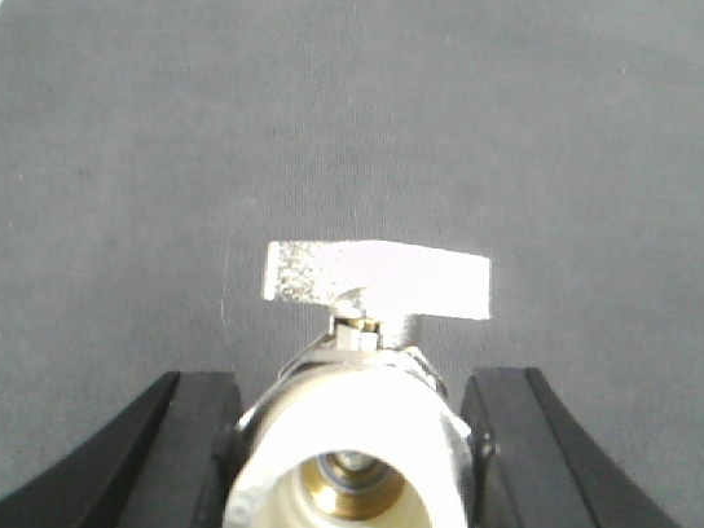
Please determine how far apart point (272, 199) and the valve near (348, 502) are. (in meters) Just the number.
0.362
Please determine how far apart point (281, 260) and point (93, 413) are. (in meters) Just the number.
0.290
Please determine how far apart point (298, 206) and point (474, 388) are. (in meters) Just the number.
0.360
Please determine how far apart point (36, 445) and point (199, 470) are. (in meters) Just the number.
0.315
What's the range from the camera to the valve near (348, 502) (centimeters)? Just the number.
11.0
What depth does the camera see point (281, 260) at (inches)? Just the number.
4.8
